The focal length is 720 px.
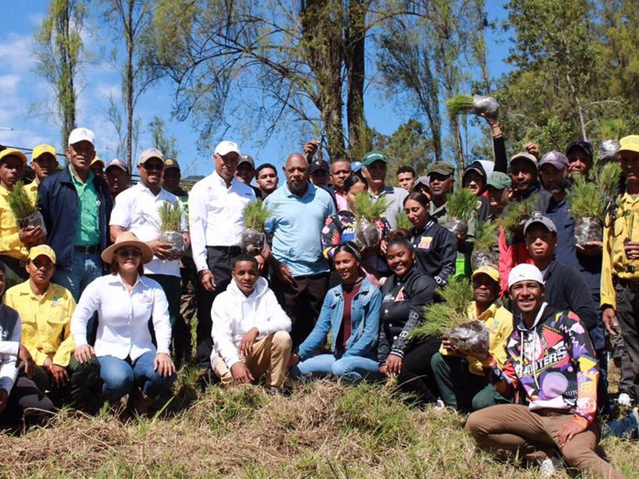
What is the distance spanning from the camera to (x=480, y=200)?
661 cm

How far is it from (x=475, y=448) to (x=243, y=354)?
1956mm

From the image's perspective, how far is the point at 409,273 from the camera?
5.95 metres

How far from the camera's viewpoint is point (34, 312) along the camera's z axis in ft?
17.2

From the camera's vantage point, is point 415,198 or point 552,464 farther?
point 415,198

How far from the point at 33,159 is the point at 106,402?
227cm

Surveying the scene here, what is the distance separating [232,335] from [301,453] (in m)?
1.57

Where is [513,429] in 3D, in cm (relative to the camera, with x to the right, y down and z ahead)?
(117, 114, 438)

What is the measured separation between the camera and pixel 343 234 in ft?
21.2

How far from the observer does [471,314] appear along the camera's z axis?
202 inches

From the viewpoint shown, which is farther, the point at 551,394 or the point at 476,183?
the point at 476,183

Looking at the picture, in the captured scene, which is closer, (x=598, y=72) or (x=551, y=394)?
(x=551, y=394)

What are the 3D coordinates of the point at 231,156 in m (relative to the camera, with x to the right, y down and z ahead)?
(-0.79, -0.74, 6.40)

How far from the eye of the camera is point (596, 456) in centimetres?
404

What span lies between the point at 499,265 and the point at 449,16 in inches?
319

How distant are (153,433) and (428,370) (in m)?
2.18

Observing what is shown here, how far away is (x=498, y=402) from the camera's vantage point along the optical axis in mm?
4990

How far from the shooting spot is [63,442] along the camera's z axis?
447cm

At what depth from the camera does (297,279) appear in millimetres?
6462

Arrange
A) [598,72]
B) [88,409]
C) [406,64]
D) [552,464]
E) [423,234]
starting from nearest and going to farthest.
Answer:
[552,464]
[88,409]
[423,234]
[406,64]
[598,72]

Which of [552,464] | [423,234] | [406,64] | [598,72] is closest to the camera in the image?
[552,464]

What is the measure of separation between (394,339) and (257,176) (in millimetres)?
2636

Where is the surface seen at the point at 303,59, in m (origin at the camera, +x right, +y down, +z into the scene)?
(-0.30, -3.26, 13.08)
